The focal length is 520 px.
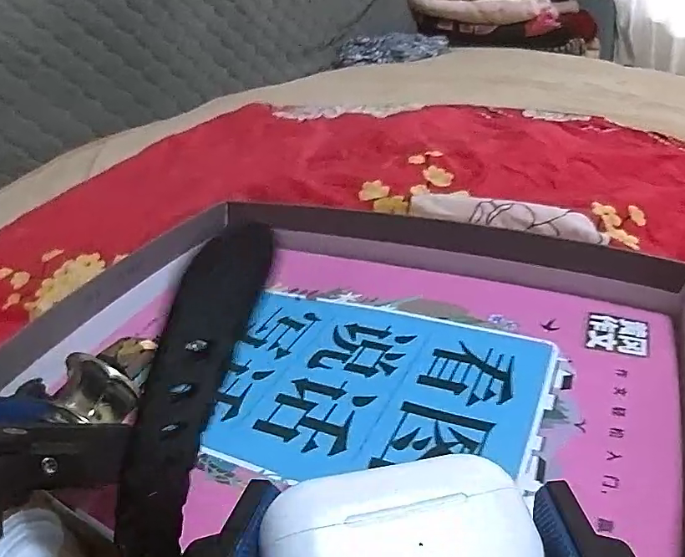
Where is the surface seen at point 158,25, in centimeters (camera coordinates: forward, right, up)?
(88.3, -37.0, 50.2)

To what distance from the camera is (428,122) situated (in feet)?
1.845

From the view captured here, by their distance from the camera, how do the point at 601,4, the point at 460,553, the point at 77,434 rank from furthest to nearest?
the point at 601,4 → the point at 77,434 → the point at 460,553

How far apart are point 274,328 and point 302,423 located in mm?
75

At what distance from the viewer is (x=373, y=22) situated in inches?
59.67

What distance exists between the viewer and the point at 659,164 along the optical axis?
0.444m

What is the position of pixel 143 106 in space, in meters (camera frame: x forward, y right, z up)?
(0.887, -0.378, 0.330)

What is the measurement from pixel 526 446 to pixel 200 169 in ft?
1.474

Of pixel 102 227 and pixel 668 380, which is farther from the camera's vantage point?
pixel 102 227

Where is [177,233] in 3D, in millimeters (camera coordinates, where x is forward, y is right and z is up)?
(323, -107, 31)

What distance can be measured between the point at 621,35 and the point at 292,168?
2.465 meters

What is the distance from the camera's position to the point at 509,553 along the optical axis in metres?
0.083

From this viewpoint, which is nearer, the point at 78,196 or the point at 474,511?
the point at 474,511

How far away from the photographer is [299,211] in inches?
12.92

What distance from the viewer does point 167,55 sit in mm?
915

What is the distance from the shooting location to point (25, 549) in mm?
150

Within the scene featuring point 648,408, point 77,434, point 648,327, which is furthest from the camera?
point 648,327

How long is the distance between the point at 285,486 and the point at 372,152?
38.4 centimetres

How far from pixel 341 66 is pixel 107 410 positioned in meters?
1.365

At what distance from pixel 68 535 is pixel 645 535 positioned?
0.194 metres

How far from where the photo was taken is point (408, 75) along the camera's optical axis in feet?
3.359

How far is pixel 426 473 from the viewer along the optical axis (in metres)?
0.097

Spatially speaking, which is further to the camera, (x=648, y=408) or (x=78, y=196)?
(x=78, y=196)
